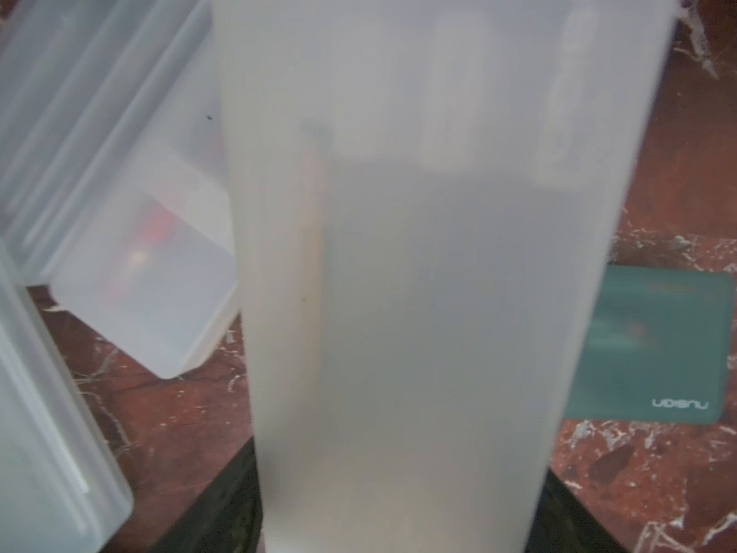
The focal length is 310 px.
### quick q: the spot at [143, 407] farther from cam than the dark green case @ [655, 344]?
Yes

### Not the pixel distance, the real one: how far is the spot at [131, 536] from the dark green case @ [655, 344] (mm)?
285 mm

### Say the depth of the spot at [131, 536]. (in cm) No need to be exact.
18 cm

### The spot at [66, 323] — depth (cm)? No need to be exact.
17 cm

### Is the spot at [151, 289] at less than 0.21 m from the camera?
Yes

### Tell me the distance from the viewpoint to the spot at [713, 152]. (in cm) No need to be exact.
16 cm

